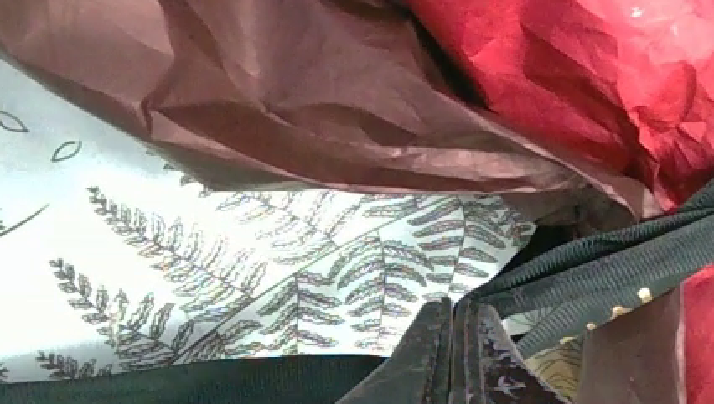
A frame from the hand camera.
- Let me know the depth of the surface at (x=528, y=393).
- About 9 cm from the camera.
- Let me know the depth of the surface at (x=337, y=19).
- About 14 cm from the camera.
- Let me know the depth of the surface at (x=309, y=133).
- About 14 cm from the camera.
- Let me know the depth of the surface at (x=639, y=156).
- About 15 cm from the camera.
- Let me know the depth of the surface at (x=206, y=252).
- About 18 cm from the camera.
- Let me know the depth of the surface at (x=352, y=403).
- About 9 cm from the camera.
